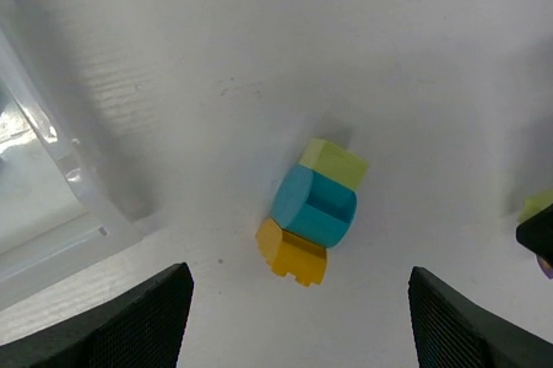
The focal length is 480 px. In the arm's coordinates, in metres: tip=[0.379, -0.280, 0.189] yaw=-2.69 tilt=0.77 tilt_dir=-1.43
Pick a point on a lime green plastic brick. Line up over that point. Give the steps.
Lime green plastic brick: pixel (325, 157)
Going straight down, the gripper lands at: (235, 200)
Offset right in the image ≈ 0.048 m
Offset up in the image ≈ 0.030 m
Image right, in the arm's axes = (cos(yaw), sin(yaw)) = (cos(-2.69), sin(-2.69)) = (-0.900, -0.436)
Image up, in the arm's axes = (-sin(yaw), cos(yaw)) = (0.436, -0.900)
Move = offset right · image right + offset up · image up = 0.048 · (-0.900, -0.436) + 0.030 · (0.436, -0.900) = (-0.030, -0.048) m
Goal = tip + move = (0.379, -0.280) + (-0.030, -0.048) = (0.349, -0.328) m
Length of the move = √((-0.030)² + (-0.048)²) = 0.057 m
Lined up to begin with (within 0.02 m)? 0.057 ≥ 0.02, so no
